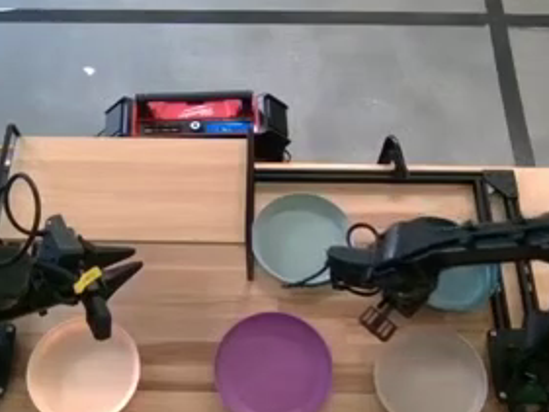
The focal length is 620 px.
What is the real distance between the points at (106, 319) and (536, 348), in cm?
60.8
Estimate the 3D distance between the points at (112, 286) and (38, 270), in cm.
10.0
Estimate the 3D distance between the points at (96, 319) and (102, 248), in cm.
12.1
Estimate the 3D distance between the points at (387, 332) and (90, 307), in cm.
46.1
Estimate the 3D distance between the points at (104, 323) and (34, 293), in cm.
9.6
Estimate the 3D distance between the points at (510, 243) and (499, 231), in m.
0.024
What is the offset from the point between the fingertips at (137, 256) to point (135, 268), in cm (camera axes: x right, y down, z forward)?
-0.1, 1.6, -1.3
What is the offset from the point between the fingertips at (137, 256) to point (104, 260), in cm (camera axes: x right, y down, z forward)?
-4.4, 0.5, -0.7
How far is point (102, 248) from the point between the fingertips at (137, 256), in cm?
4.9
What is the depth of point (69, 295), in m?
0.793
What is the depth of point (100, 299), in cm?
76.6
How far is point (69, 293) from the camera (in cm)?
79.0
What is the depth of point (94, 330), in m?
0.767
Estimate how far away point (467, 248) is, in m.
0.746
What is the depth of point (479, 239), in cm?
74.3
